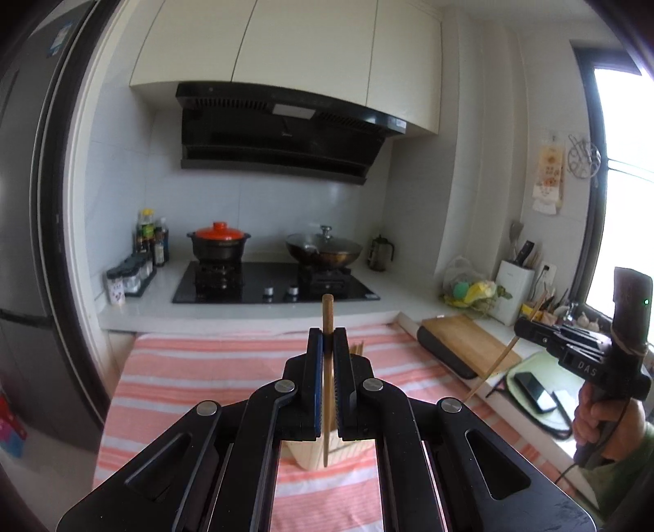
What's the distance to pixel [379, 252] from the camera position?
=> approximately 52.3 inches
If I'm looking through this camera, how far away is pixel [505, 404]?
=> approximately 17.1 inches
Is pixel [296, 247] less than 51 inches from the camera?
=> yes
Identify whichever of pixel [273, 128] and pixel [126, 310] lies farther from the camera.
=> pixel [273, 128]
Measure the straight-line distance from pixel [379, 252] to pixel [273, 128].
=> approximately 32.3 inches
